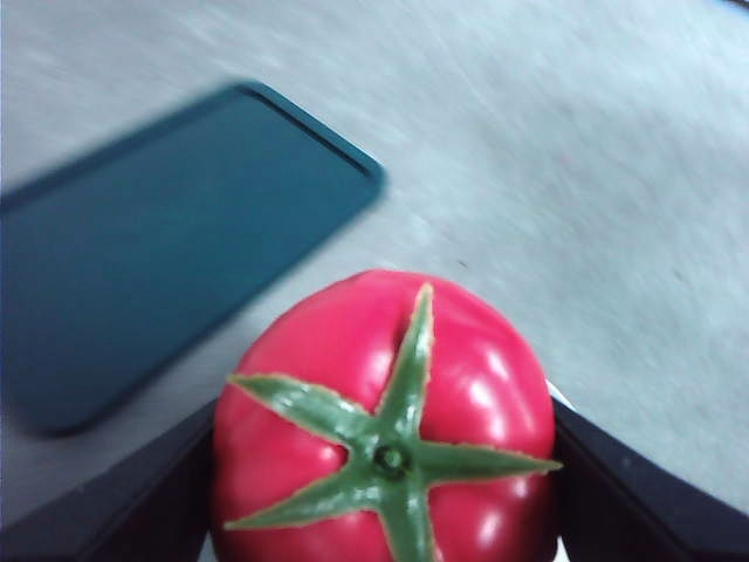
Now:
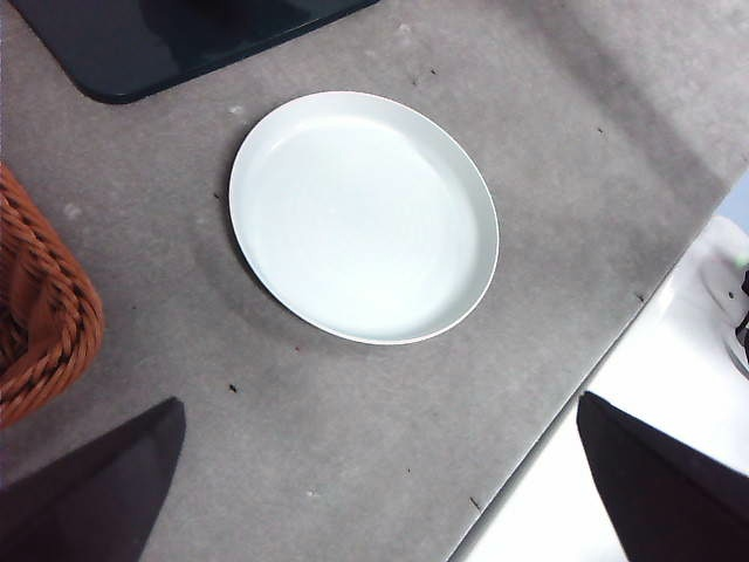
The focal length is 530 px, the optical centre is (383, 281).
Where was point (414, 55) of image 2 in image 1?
[434, 249]
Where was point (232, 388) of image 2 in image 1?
out of view
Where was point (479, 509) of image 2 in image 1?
out of view
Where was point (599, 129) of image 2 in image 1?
[677, 274]
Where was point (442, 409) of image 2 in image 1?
out of view
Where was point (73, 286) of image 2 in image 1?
out of view
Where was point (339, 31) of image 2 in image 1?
[342, 246]
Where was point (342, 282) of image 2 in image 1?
out of view
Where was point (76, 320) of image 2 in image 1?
out of view
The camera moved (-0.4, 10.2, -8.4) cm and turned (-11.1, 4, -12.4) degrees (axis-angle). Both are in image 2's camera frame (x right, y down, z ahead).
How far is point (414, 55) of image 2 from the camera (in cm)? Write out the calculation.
In image 1: (434, 249)
Lens distortion: small
Corrected for the turn = (434, 249) rotated by (11.1, -4, 12.4) degrees = (415, 153)
Shift in y = 153 - 55 = 98 px
Pixels from centre = 153 - 281 = -128 px
Depth = (focal length * move down - pixels from centre * move ahead) / shift = (530 * 10.2 - (-128) * (-8.4)) / 98 = (5406 - 1075.2) / 98 = 4330.8 / 98 = 44.2 cm
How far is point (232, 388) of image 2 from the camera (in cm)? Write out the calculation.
In image 1: out of view, so can't triangulate
Estimated depth: about 30.1 cm
